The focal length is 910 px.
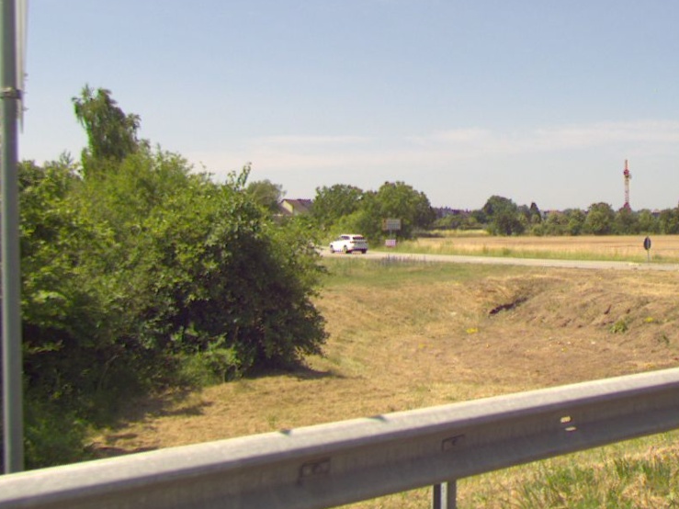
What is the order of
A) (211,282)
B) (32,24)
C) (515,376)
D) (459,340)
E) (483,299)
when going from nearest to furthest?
1. (32,24)
2. (211,282)
3. (515,376)
4. (459,340)
5. (483,299)

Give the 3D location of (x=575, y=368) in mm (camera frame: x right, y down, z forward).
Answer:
(6353, 2962, 24121)

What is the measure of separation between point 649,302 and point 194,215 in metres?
18.7

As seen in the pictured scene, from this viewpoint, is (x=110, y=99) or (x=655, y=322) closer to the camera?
(x=655, y=322)

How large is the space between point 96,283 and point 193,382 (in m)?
2.08

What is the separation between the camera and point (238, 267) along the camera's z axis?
617 inches

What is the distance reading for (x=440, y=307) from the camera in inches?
1335

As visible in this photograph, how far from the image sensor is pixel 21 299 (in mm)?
11534

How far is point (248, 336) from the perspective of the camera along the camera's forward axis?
15.8m

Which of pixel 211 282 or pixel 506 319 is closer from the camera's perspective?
pixel 211 282

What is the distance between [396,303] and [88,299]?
21.7 m

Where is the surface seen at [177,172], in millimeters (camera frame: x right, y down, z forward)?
(-2845, -1424, 16590)

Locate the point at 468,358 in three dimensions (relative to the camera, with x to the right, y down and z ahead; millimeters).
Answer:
(3820, 2940, 26668)

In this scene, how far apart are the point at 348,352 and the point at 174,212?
1186 centimetres

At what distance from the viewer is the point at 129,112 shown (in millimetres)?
53991

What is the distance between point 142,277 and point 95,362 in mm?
2420

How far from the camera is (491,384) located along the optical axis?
22.4 metres

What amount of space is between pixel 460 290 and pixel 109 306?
23381 mm

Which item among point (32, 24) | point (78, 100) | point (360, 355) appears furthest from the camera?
point (78, 100)

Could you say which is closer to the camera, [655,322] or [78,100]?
[655,322]

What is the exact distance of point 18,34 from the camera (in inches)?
152

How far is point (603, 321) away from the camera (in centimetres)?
2888

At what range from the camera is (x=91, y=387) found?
13.3 metres
